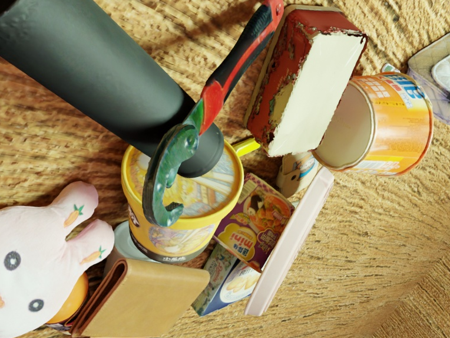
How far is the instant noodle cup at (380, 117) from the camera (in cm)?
72.6
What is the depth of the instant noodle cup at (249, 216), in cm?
72.5
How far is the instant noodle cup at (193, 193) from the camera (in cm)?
56.5
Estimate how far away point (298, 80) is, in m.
0.575
